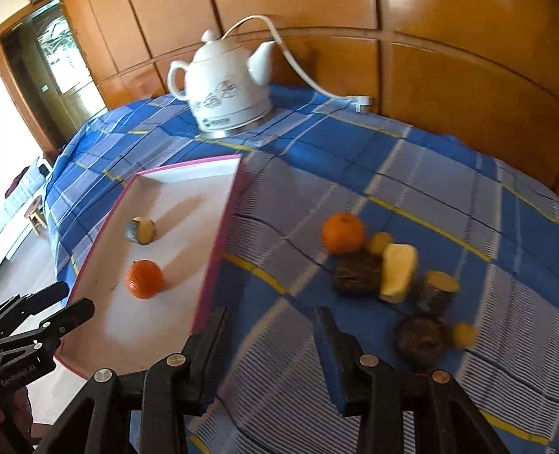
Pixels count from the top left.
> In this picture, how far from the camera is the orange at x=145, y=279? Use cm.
21 cm.
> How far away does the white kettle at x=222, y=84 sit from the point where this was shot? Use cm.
35 cm.
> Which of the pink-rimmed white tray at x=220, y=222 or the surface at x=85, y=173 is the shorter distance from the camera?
The pink-rimmed white tray at x=220, y=222.
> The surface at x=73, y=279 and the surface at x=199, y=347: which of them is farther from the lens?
The surface at x=73, y=279.
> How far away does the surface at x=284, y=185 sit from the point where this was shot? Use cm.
30 cm.
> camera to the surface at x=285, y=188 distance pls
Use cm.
30 cm.
